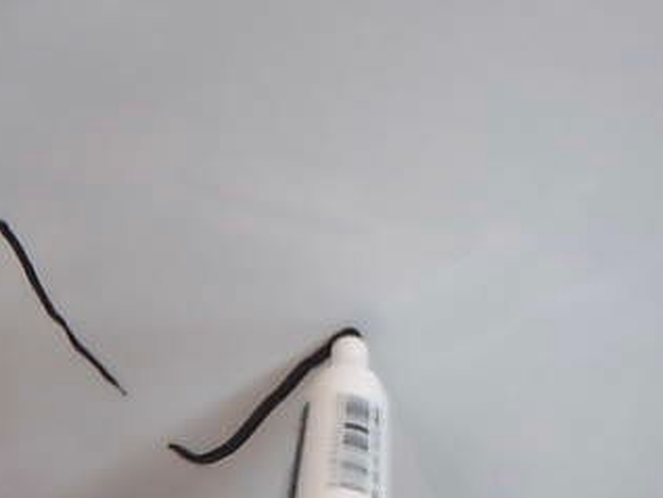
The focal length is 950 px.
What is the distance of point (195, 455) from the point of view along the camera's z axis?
0.204 metres

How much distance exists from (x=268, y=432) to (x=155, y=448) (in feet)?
0.090

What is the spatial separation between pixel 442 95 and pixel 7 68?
8.5 centimetres

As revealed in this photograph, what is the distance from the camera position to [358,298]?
0.593 feet

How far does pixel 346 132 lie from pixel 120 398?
79 mm

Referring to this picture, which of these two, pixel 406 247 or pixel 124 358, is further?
pixel 124 358

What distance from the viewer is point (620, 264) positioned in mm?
163

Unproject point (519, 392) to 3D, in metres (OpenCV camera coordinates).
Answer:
(0.035, 0.027, 0.176)

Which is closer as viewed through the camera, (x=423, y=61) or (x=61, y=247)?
(x=423, y=61)

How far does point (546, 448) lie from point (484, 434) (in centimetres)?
1.2

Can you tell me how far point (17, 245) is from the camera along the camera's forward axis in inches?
7.94

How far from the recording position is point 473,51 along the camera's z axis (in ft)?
0.526

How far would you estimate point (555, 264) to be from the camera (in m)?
0.167

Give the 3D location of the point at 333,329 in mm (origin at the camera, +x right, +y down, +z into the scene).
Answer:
(0, 16, 185)

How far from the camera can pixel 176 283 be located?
0.193 meters

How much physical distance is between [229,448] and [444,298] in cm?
6.0

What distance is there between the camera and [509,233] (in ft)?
0.550

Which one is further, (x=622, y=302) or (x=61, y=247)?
(x=61, y=247)

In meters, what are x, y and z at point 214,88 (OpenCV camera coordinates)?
(-0.021, -0.029, 0.178)

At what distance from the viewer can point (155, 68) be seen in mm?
180
